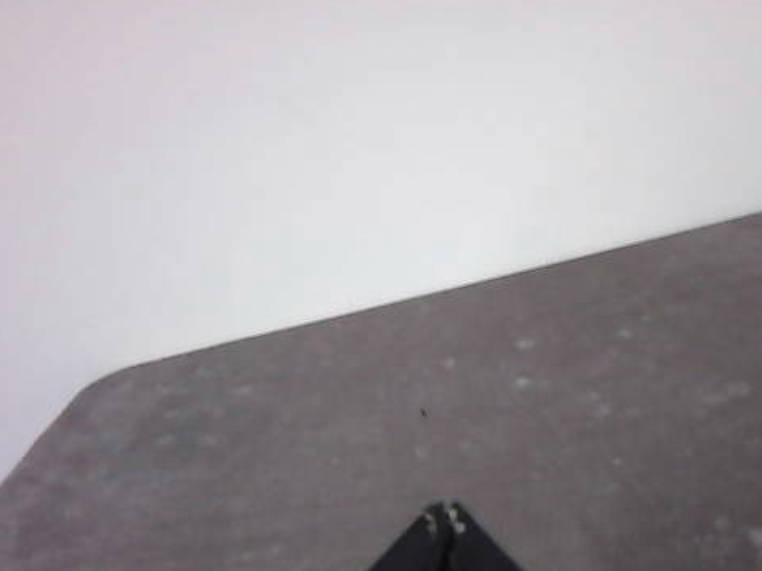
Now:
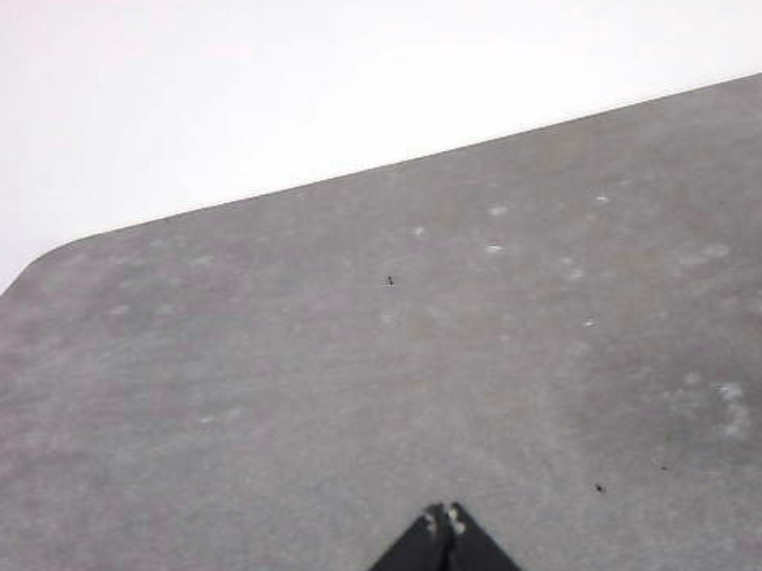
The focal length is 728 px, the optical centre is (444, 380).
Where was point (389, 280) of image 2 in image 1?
[423, 413]
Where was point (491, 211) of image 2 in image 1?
[519, 344]
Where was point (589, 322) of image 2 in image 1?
[617, 461]
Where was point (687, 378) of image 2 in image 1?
[716, 522]
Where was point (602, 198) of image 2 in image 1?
[624, 333]
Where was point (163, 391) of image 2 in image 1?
[205, 526]
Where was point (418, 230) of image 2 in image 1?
[450, 362]
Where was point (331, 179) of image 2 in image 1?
[366, 309]
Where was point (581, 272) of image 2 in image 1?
[607, 409]
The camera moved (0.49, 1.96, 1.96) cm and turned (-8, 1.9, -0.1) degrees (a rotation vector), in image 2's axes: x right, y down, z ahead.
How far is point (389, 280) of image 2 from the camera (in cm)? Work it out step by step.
Same point in image 1: (423, 413)
Lens distortion: small
Without the rotation = (423, 413) rotated by (8, -1.9, 0.1) degrees = (399, 311)
Shift in y = 311 - 280 = 31 px
Pixels from centre = 311 - 380 = -69 px
Depth = (focal length * move down - pixels from centre * move ahead) / shift = (728 * 1.96 - (-69) * 1.96) / 31 = (1426.88 - (-135.24)) / 31 = 1562.12 / 31 = 50.4 cm
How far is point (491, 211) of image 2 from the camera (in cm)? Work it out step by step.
Same point in image 1: (519, 344)
Lens distortion: small
Without the rotation = (519, 344) rotated by (8, -1.9, 0.1) degrees = (496, 241)
Shift in y = 241 - 211 = 30 px
Pixels from centre = 241 - 380 = -139 px
Depth = (focal length * move down - pixels from centre * move ahead) / shift = (728 * 1.96 - (-139) * 1.96) / 30 = (1426.88 - (-272.44)) / 30 = 1699.32 / 30 = 56.6 cm
